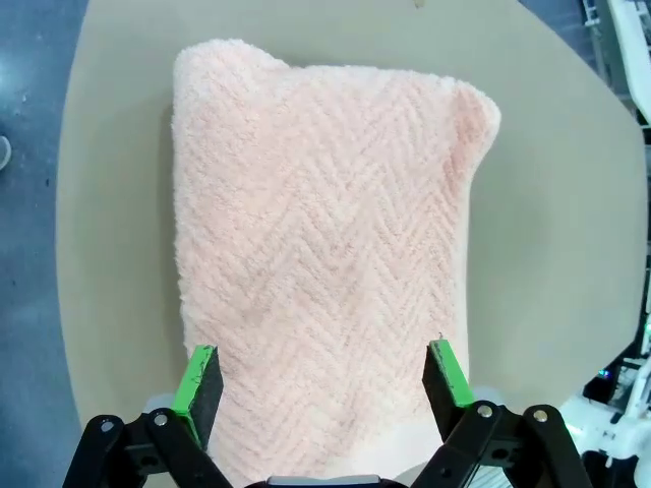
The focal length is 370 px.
point (611, 448) distance to camera (inches): 24.5
depth of point (138, 456) (inches): 3.4
point (633, 218) minus point (199, 22) depth (inches): 17.5
